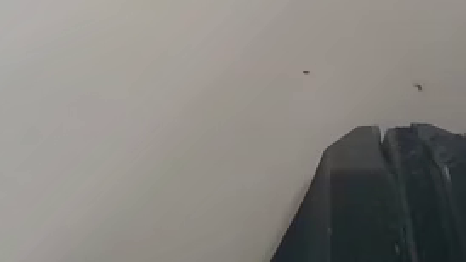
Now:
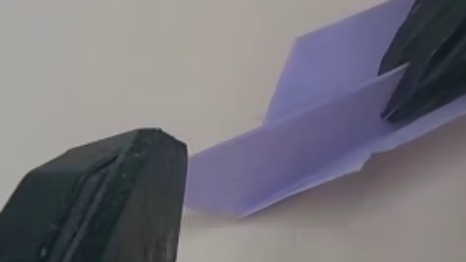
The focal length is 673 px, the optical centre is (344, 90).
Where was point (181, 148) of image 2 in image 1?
on the gripper
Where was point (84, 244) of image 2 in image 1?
on the gripper
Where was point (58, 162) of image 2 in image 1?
on the gripper
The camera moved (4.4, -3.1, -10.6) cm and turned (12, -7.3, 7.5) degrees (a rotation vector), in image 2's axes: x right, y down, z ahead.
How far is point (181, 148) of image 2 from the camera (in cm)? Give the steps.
Same point in image 1: it moves with the camera, so can't triangulate
Depth by eye ≈ 9.9 cm
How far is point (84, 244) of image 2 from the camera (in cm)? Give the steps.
Same point in image 1: it moves with the camera, so can't triangulate
Depth by eye ≈ 6.3 cm
